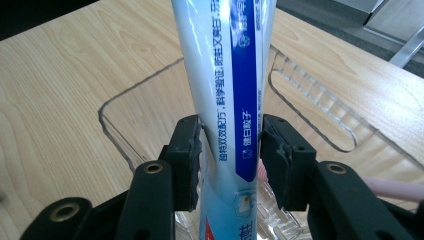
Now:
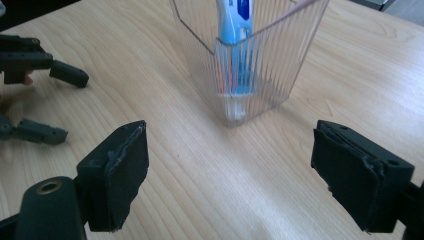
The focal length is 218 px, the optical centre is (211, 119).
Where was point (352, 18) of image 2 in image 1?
[374, 81]
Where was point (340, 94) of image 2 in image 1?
hidden
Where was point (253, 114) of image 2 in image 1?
out of view
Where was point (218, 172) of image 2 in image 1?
out of view
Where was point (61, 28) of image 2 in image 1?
out of view
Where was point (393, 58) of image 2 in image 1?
out of view
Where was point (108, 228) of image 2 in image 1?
on the gripper
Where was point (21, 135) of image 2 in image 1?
moved
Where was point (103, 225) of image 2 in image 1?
on the gripper
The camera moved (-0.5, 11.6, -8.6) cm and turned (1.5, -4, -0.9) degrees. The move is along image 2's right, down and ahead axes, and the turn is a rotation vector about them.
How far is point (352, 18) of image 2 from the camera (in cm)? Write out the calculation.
Same point in image 1: (374, 81)
Lens distortion: small
Without the rotation = (374, 81) rotated by (-1.5, 4, 0.9) degrees = (399, 88)
Parallax in y = 88 − 18 = 70 px
Pixels from centre = 88 − 119 = -31 px
Depth = (focal length × move down − pixels from centre × move ahead) / parallax = (218 × 11.6 − (-31) × (-8.6)) / 70 = (2528.8 − 266.6) / 70 = 2262.2 / 70 = 32.3 cm
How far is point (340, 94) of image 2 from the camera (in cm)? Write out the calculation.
Same point in image 1: hidden, so can't triangulate
Depth ≈ 24.1 cm
